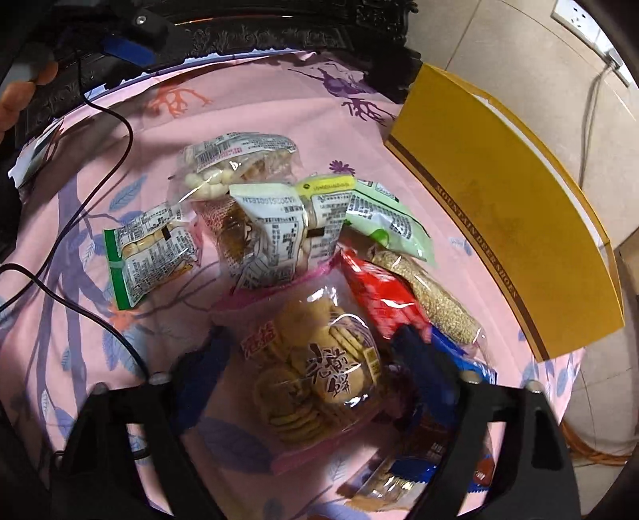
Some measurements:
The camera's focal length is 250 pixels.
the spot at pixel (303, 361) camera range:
4.3 in
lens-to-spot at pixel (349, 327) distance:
4.5 in
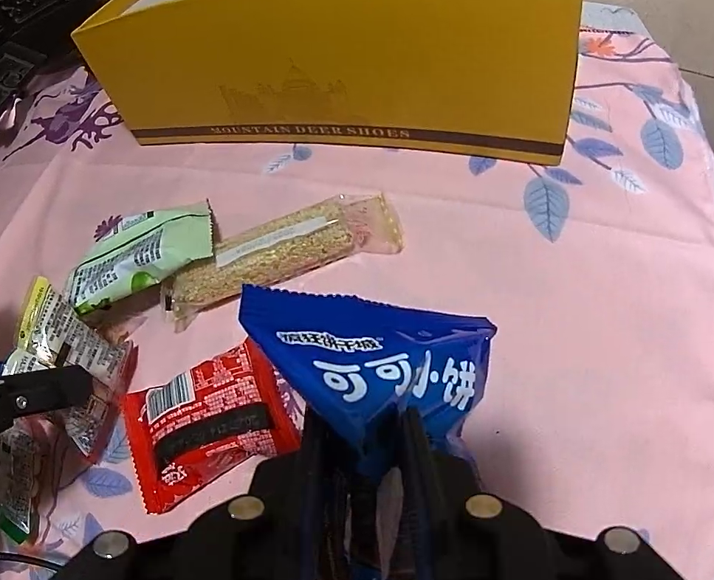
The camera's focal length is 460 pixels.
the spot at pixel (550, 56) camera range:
7.2 in
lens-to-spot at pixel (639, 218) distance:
8.3 in
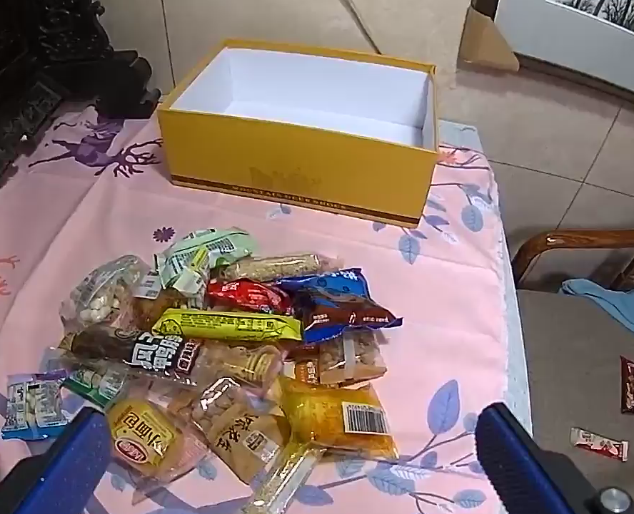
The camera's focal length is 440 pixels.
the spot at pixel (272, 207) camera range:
21.3 in
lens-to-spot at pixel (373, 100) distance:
25.4 in
